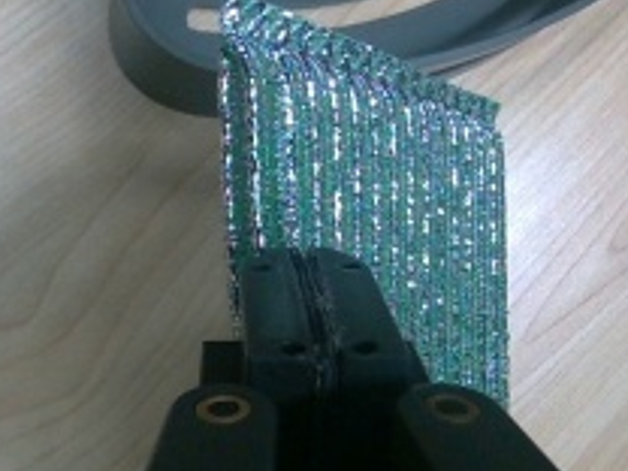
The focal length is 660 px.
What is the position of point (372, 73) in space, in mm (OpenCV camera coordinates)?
(14, -39, 166)

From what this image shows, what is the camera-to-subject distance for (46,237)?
188 mm

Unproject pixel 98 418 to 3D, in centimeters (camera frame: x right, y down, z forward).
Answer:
(-6.5, 5.5, 18.7)

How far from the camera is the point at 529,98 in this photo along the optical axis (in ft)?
0.810

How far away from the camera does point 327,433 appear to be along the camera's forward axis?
8.1 centimetres

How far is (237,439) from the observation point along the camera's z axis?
6.7 centimetres

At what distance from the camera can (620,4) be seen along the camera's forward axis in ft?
0.864

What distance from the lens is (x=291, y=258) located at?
0.121m

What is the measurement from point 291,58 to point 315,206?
3.1 centimetres

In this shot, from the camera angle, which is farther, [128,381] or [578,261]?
[578,261]

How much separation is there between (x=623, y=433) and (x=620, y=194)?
0.287 ft

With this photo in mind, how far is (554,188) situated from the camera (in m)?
0.247

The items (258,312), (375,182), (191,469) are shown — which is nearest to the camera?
(191,469)

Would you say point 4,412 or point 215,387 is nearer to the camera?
point 215,387

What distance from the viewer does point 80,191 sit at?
0.192 m

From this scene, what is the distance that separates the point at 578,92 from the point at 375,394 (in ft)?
0.676

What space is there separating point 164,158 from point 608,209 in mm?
162

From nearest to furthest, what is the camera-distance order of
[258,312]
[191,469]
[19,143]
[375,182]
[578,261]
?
[191,469], [258,312], [375,182], [19,143], [578,261]

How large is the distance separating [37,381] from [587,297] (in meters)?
0.191

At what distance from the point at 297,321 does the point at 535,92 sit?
0.615 ft

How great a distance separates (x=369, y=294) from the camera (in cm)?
10.1

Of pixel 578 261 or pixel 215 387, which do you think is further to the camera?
pixel 578 261

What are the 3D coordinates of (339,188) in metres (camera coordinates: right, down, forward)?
(0.005, -0.010, 0.148)
